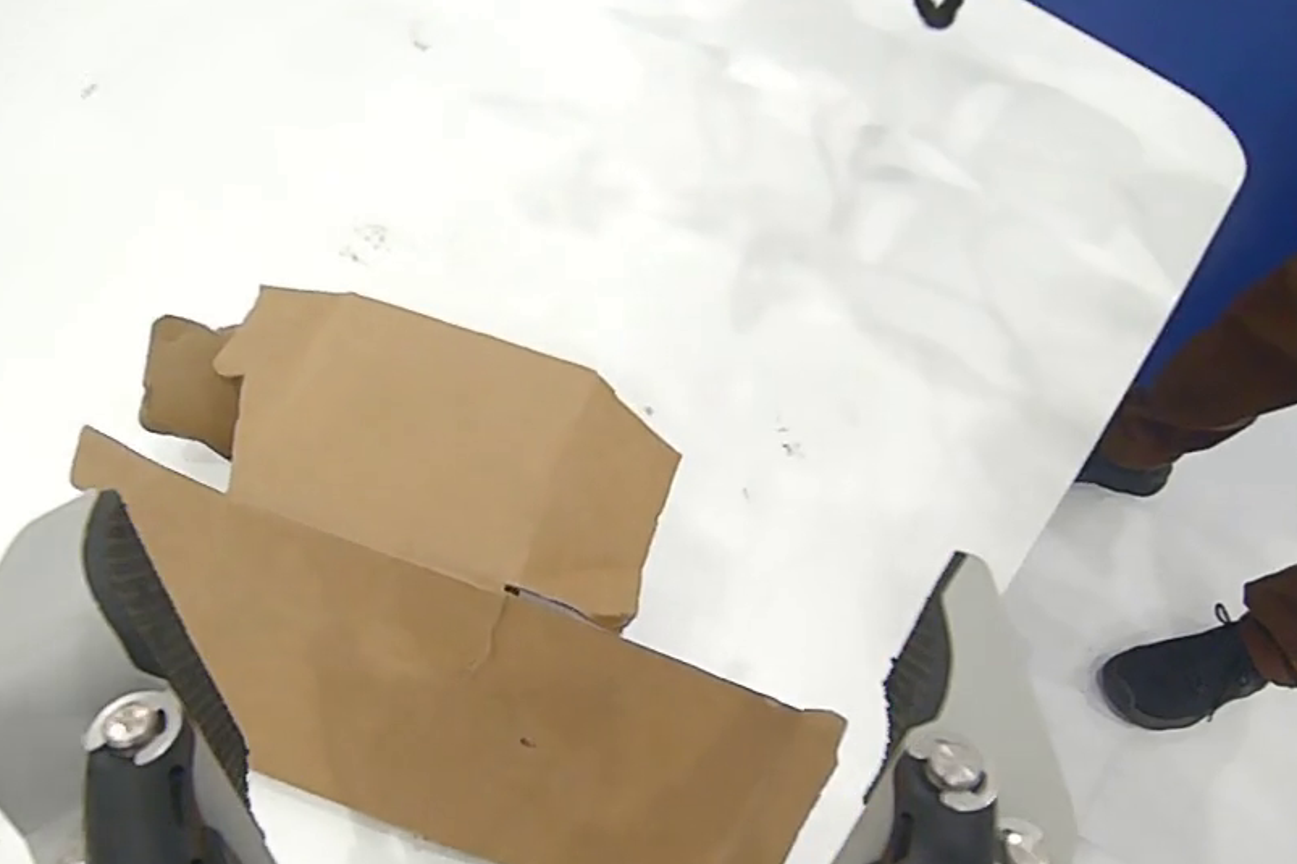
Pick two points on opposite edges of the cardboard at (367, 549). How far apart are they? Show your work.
True size ≈ 22.5 cm
Edge pixels: (83, 437), (840, 736)
Apparent size = √((840 - 83)² + (736 - 437)²) = 814 px
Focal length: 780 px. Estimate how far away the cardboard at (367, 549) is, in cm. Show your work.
Depth = focal length · true size / apparent size = 780 · 22.5 / 814 = 21.6 cm
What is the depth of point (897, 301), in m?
0.331
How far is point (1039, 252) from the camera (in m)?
0.349
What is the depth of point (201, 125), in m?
0.351
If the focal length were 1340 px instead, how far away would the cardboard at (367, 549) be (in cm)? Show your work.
Depth = focal length · true size / apparent size = 1340 · 22.5 / 814 = 37.0 cm
